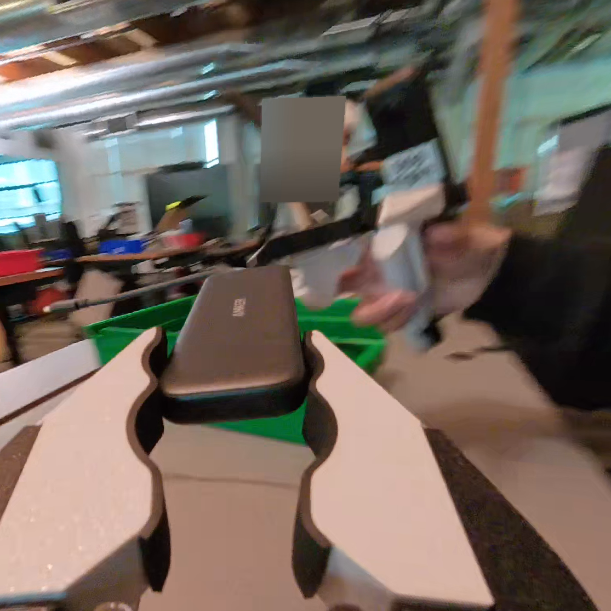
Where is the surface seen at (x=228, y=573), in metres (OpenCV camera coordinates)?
(-0.048, 0.165, 0.238)

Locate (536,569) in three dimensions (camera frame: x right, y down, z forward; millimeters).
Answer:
(34, 41, 67)

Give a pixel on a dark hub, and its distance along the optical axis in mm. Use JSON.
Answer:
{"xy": [235, 339], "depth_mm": 129}

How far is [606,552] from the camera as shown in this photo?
275mm

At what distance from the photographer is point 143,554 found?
0.060 metres

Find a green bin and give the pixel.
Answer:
(343, 327)

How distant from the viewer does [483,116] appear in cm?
388.7

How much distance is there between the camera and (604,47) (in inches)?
227.77

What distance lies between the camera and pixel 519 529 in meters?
0.074

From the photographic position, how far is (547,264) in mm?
378

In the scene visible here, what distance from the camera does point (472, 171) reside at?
3.974m

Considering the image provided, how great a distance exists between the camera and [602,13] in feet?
16.448
